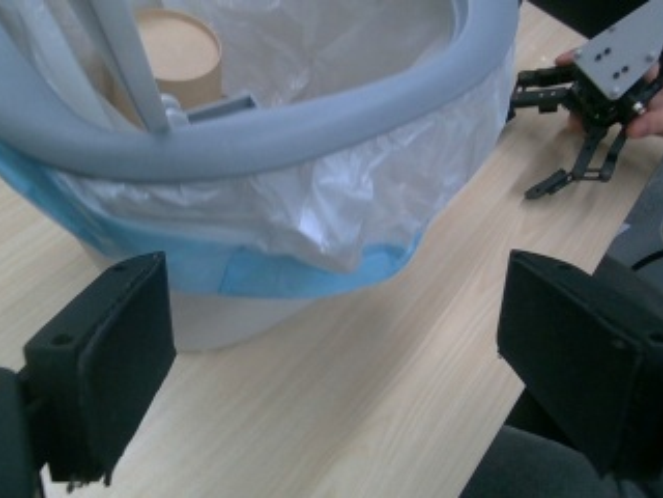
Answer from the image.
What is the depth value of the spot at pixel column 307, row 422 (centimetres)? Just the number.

32.5

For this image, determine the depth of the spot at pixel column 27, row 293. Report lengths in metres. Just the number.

0.320

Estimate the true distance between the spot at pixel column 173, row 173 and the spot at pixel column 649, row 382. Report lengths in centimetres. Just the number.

10.6

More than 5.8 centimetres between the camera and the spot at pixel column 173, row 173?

yes

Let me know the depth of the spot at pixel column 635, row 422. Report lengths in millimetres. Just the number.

71

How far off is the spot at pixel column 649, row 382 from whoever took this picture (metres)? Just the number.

0.069

